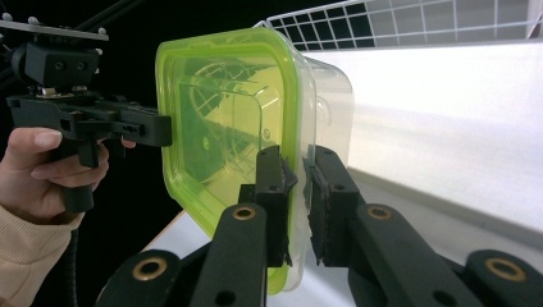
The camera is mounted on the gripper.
Which lies at a shorter distance from the camera: the point at (434, 262) or the point at (99, 122)?
the point at (434, 262)
Report the depth value at the point at (219, 164).
about 0.206 metres
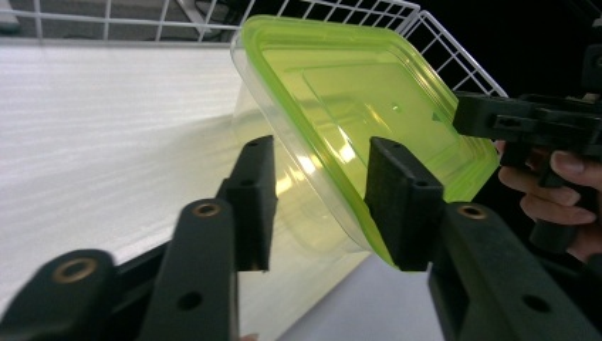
Which lies at a shorter distance from the camera: the point at (215, 130) or the point at (51, 230)?
the point at (51, 230)
Report the depth value at the point at (233, 137).
about 0.413 metres
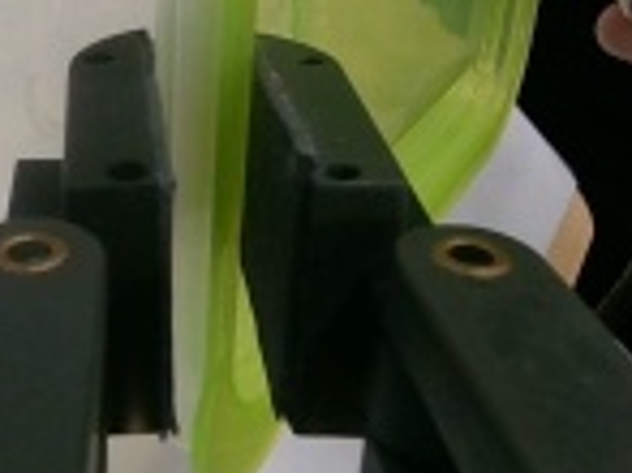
Which lies at a shorter distance from the camera: the point at (58, 427) or the point at (204, 10)?
the point at (58, 427)
Report the depth value at the point at (126, 62).
about 0.104 metres
